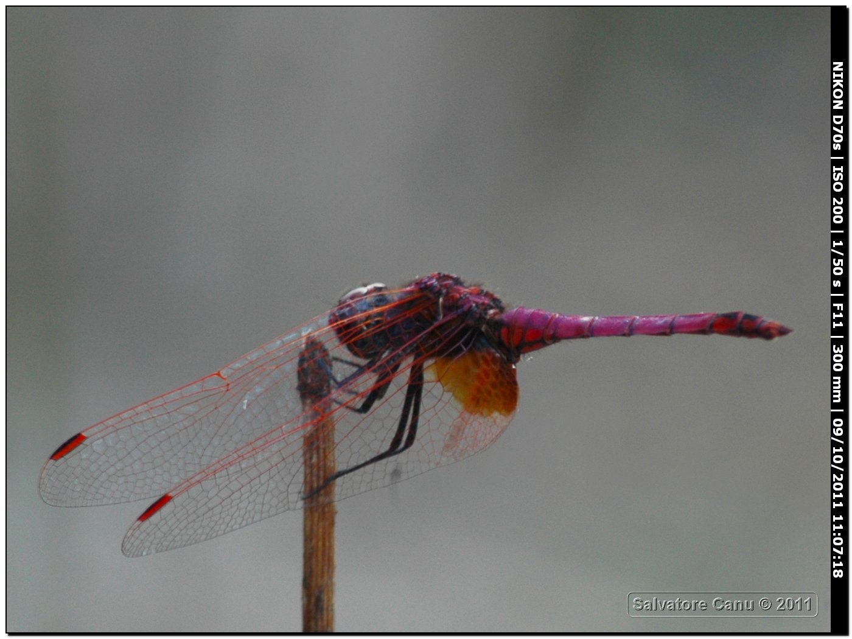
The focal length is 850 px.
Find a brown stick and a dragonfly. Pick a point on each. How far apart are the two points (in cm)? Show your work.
Brown stick: pixel (321, 496), depth ≈ 6.1 cm
Dragonfly: pixel (372, 400), depth ≈ 6.6 cm
Difference in the image plane ≈ 0.7 cm
Depth difference = 6.6 − 6.1 = 0.5 cm
Total distance = √(difference in the image plane² + depth difference²) = √(0.7² + 0.5²) = 0.9 cm
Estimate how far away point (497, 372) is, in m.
0.068
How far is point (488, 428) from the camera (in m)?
0.068
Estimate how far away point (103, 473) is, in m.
0.065
